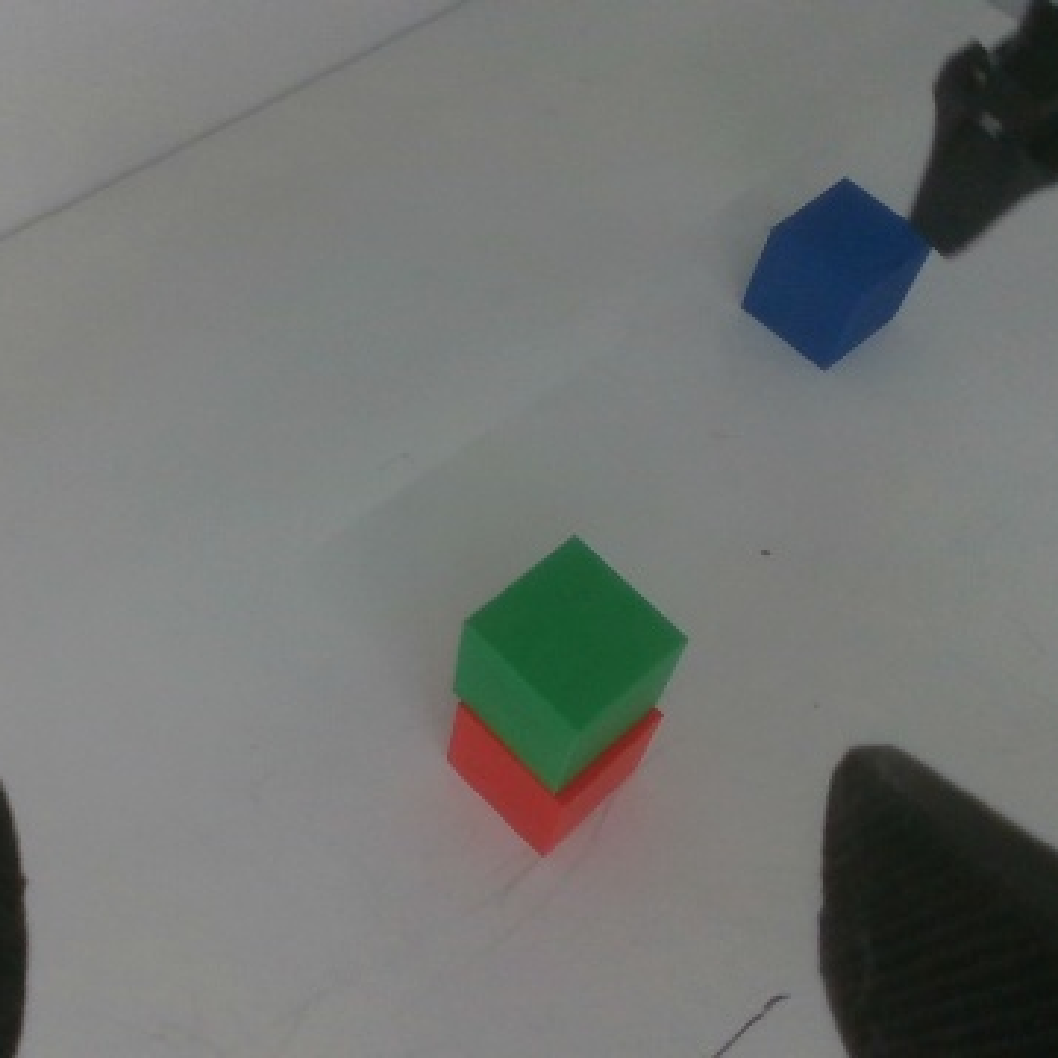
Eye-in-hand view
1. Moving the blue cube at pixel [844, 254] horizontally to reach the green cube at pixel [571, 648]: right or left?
left
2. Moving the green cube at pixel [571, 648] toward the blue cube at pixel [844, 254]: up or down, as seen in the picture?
up
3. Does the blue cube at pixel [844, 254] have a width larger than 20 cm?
No
